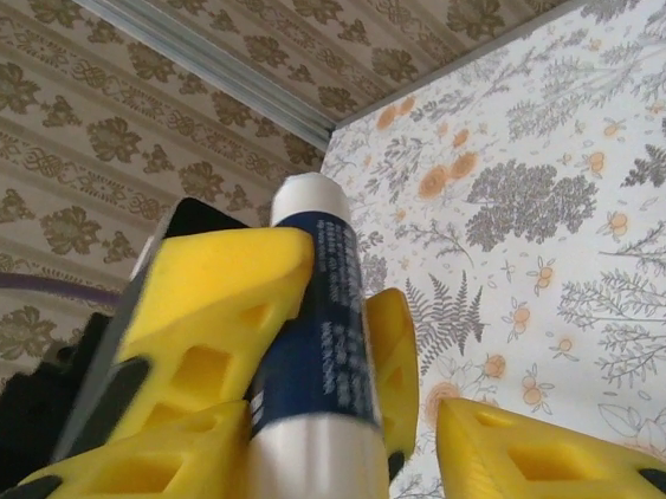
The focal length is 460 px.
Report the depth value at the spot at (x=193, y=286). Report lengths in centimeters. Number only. 9.0
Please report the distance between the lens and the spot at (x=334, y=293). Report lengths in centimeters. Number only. 9.6
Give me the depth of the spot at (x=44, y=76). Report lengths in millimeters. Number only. 615
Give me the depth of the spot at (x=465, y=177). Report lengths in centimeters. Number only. 46.3
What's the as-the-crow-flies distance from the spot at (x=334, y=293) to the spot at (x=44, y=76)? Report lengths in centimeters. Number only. 69.0
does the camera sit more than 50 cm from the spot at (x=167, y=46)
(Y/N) Y
